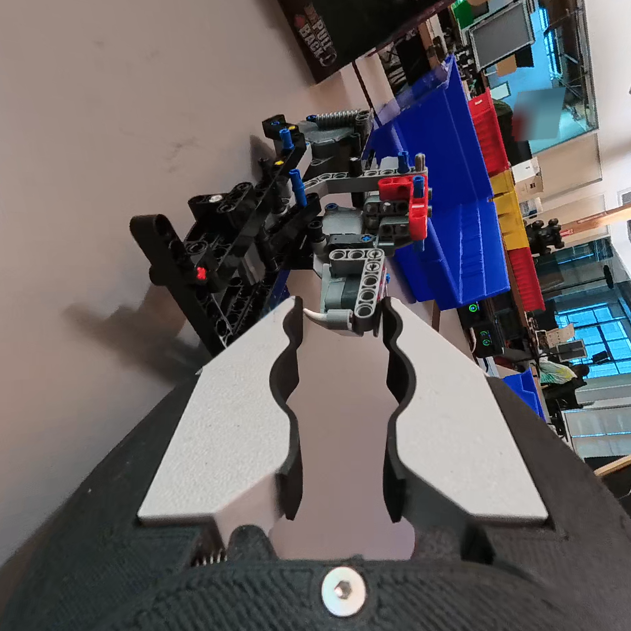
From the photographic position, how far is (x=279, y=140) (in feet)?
0.698

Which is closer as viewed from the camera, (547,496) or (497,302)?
(547,496)

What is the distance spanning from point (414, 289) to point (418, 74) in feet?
4.763

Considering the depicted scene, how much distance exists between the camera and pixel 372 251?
0.153 metres

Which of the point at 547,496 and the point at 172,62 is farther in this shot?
the point at 172,62

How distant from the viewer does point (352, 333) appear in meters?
0.135

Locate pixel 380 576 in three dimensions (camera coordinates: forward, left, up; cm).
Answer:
(4.9, -0.9, -3.6)

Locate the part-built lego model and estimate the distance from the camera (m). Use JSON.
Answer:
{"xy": [331, 226], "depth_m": 0.189}

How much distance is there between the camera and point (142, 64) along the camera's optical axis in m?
0.175

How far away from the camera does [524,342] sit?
4.347 m

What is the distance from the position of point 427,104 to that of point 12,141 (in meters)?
0.552

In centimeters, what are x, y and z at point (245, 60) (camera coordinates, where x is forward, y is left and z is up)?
(25.1, 4.3, 16.3)

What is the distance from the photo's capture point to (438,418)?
0.255ft

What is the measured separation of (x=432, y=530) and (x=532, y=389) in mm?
381

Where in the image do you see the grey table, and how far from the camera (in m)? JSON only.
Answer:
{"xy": [45, 131], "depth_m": 0.132}

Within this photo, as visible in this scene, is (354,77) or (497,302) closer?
(354,77)

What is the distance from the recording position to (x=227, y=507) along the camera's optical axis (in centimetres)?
6.3

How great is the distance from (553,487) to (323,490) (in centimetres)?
15.9

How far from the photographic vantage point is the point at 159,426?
0.080 meters
